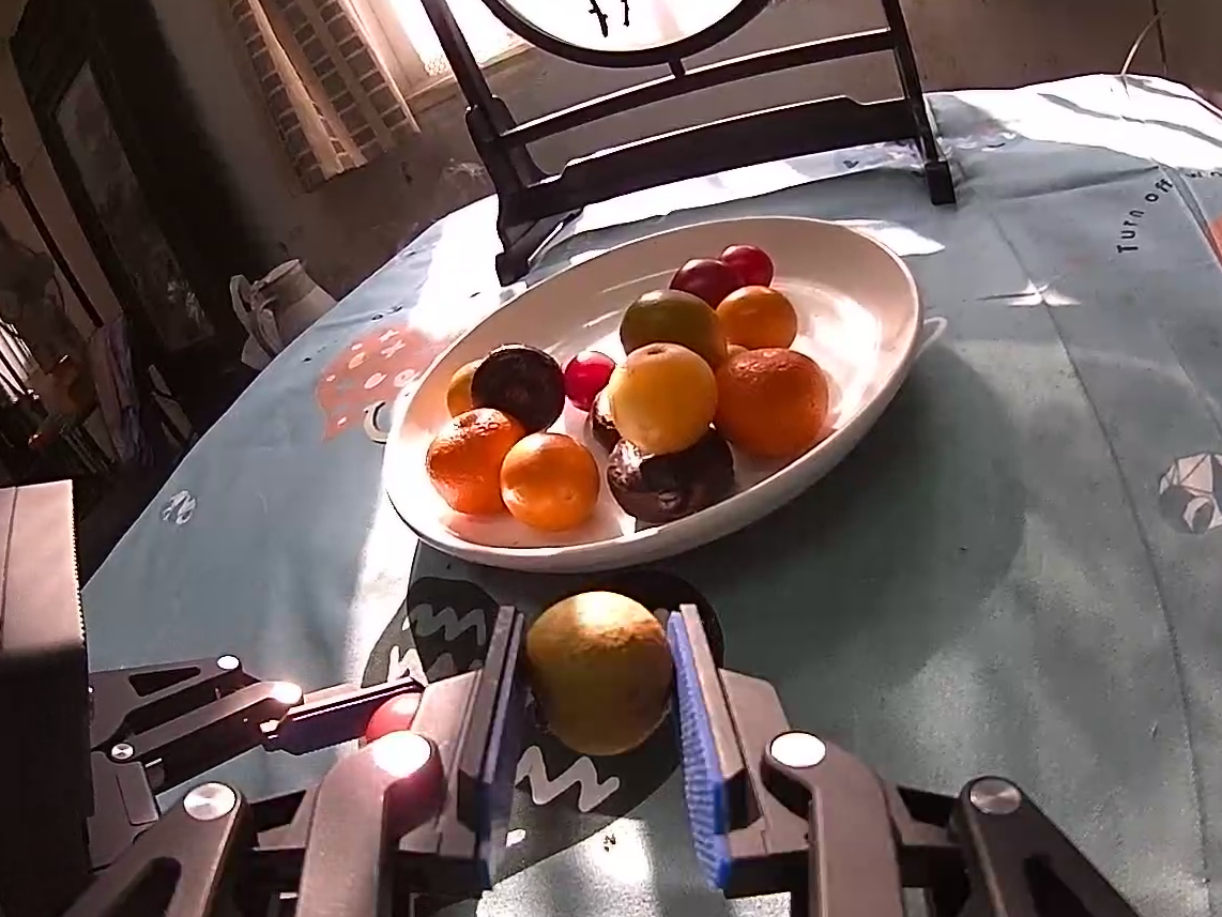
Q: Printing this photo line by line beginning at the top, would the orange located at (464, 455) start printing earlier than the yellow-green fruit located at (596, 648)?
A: Yes.
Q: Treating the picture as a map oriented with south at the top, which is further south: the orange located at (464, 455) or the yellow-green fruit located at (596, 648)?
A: The orange.
